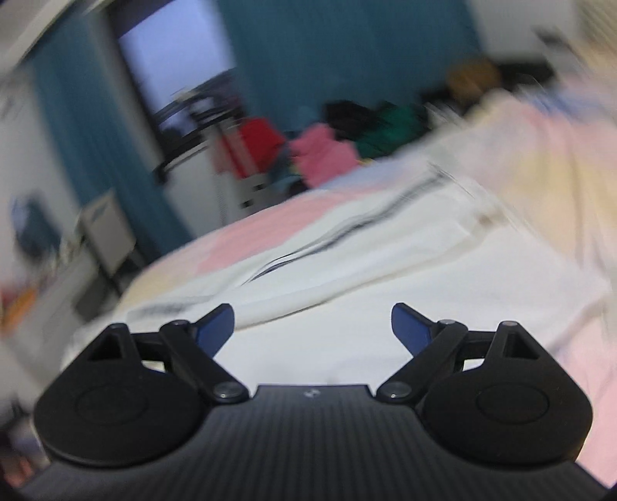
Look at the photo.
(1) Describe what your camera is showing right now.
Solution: My open gripper is over a bed where a white piece of fabric is spread out, with blurry clothes, blue curtains and a window in the background.
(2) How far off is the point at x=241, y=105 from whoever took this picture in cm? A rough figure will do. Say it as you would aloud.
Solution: one hundred forty-seven centimetres
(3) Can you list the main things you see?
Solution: I can see my black and blue gripper fingers, a white piece of fabric on a pastel-coloured bed, a pile of colourful clothes, blue curtains and a window.
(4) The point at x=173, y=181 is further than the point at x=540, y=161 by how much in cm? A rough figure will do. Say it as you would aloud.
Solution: one hundred thirty-four centimetres
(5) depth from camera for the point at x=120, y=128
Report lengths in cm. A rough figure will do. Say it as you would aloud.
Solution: one hundred forty-two centimetres
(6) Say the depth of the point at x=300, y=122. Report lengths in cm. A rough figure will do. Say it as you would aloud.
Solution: one hundred fifty-five centimetres
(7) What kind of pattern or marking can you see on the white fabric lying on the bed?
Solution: A long dark stripe
